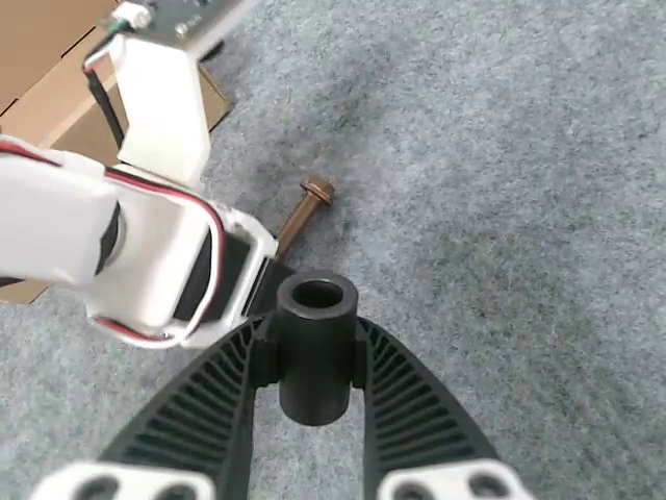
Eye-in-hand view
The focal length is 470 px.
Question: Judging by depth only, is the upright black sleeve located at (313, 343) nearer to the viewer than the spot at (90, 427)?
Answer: Yes.

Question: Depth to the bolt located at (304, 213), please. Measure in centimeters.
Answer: Its depth is about 25.7 cm.

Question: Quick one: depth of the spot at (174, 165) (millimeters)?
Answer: It's 148 mm away.

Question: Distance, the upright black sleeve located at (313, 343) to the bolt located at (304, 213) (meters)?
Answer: About 0.150 m.

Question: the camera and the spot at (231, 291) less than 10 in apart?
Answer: Yes.

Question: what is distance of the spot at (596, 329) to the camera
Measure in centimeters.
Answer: Depth: 19.8 cm.

